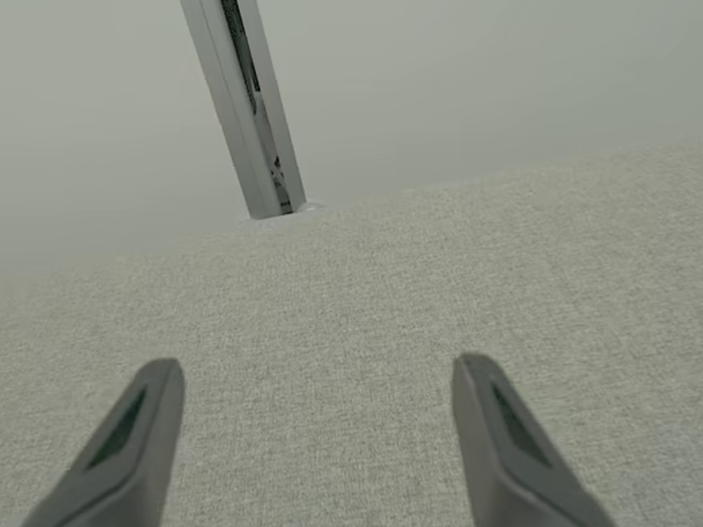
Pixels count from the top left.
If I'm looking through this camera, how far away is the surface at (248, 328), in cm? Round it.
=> Close to 32 cm.
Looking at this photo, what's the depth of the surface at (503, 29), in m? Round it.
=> The surface at (503, 29) sits about 0.67 m away.
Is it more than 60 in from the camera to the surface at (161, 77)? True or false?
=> false
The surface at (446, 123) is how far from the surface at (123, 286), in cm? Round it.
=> 43 cm or so.
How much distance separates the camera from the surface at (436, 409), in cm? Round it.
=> I'd estimate 25 cm.
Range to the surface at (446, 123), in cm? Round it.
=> 71 cm, roughly.
